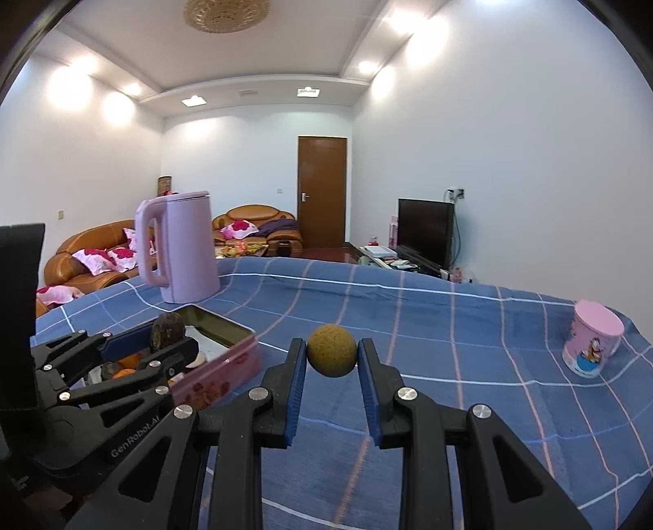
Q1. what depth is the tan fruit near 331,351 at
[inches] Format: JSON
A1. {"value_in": 4.5}

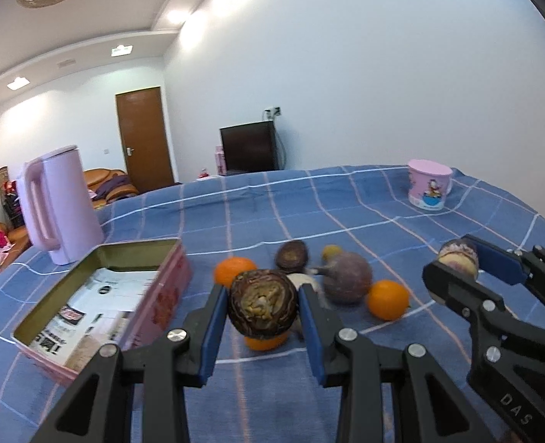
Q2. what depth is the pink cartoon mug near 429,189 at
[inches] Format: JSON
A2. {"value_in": 15.2}

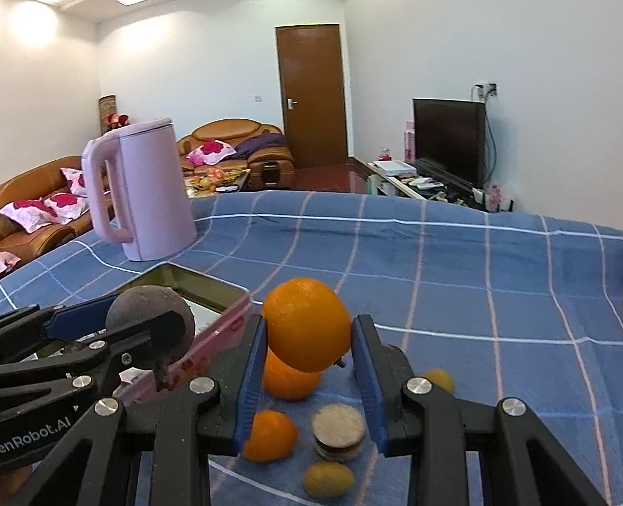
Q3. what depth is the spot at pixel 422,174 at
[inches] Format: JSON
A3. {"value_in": 79.9}

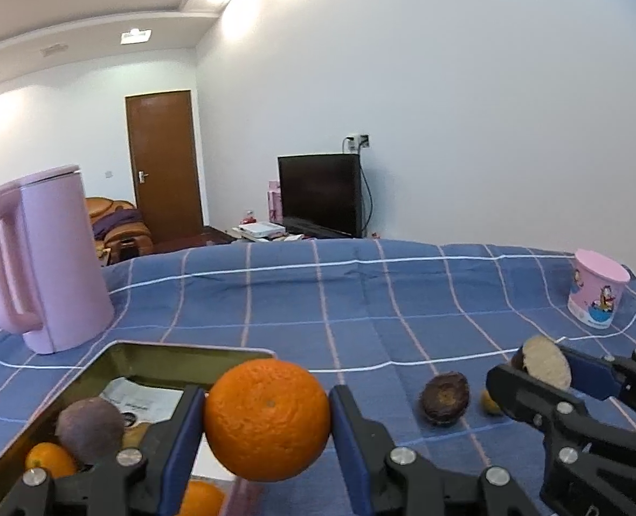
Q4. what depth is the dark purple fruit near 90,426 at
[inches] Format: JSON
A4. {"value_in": 5.7}

